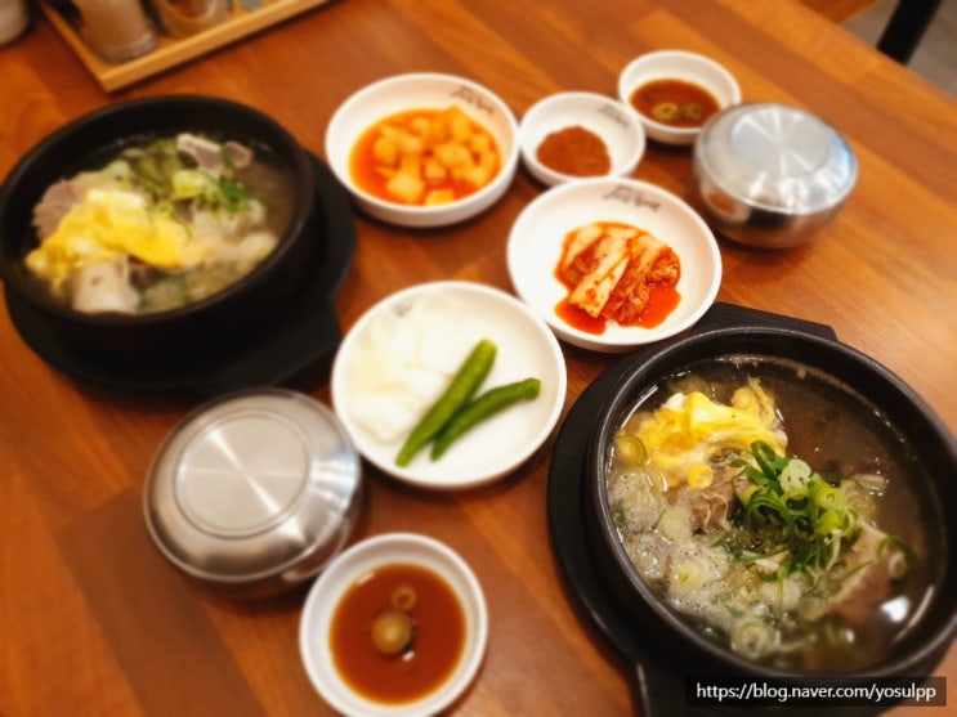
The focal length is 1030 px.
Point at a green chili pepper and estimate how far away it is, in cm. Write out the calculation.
Pixel: (450, 400)
Opposite edges: (398, 465), (493, 344)
Apparent span = sqrt((493 - 398)^2 + (465 - 344)^2) = 154 px
Actual span: about 8.0 cm
Depth = focal length * actual span / apparent span = 1030 * 8.0 / 154 = 53.5 cm
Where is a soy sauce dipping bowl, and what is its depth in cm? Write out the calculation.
Pixel: (682, 72)
Opposite edges: (618, 90), (738, 85)
Apparent span = sqrt((738 - 618)^2 + (90 - 85)^2) = 120 px
Actual span: about 8.0 cm
Depth = focal length * actual span / apparent span = 1030 * 8.0 / 120 = 68.7 cm
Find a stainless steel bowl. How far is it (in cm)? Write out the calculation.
Pixel: (254, 492)
Opposite edges: (153, 541), (349, 443)
Apparent span = sqrt((349 - 153)^2 + (541 - 443)^2) = 219 px
Actual span: about 9.9 cm
Depth = focal length * actual span / apparent span = 1030 * 9.9 / 219 = 46.6 cm
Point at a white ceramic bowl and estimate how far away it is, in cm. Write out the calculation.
Pixel: (445, 348)
Opposite edges: (331, 379), (566, 381)
Apparent span = sqrt((566 - 331)^2 + (381 - 379)^2) = 235 px
Actual span: about 12.4 cm
Depth = focal length * actual span / apparent span = 1030 * 12.4 / 235 = 54.3 cm
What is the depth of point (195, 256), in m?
0.559
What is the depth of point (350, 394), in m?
0.530
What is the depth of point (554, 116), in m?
0.667
